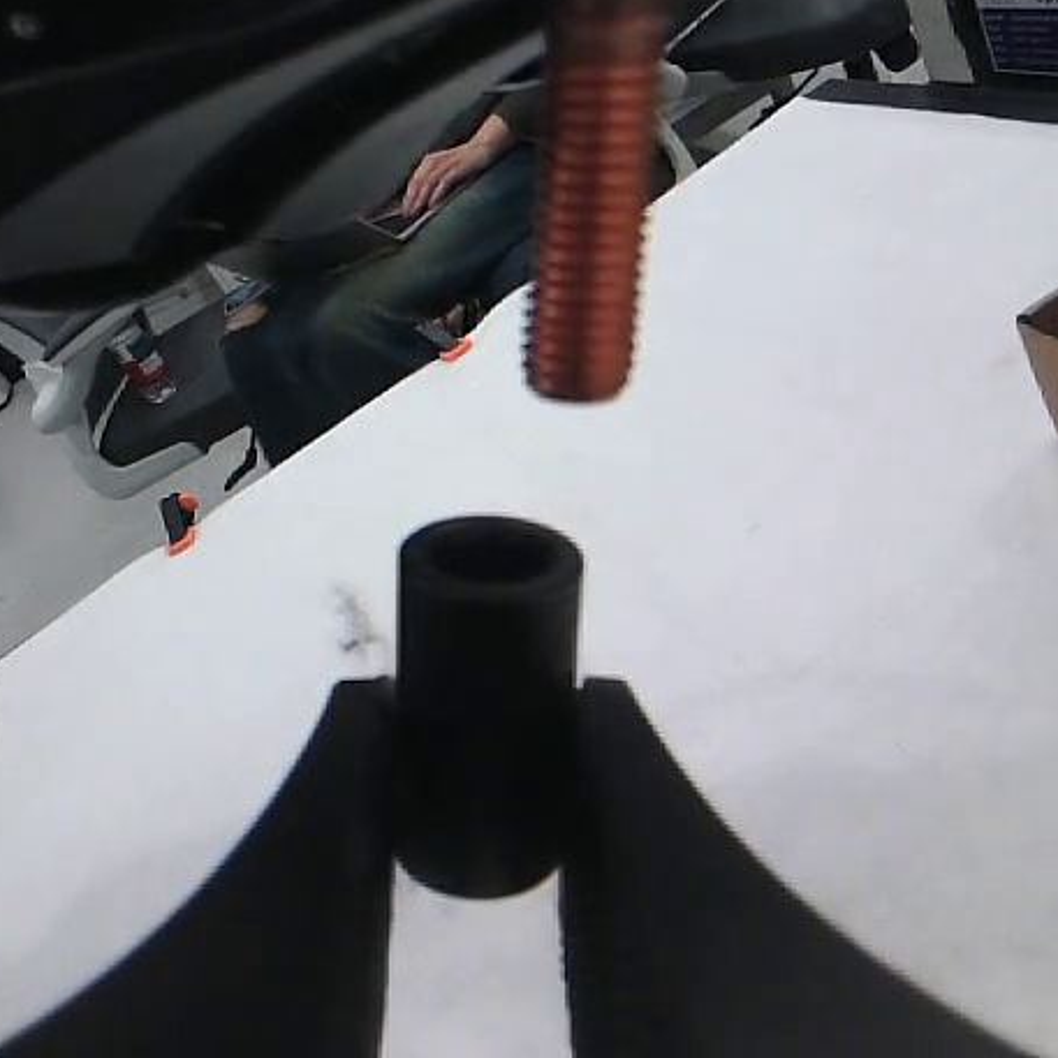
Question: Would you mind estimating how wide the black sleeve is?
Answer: 1.7 centimeters.

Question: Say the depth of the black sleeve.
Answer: 10.1 centimeters.

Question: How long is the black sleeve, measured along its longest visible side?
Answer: 3.6 centimeters.

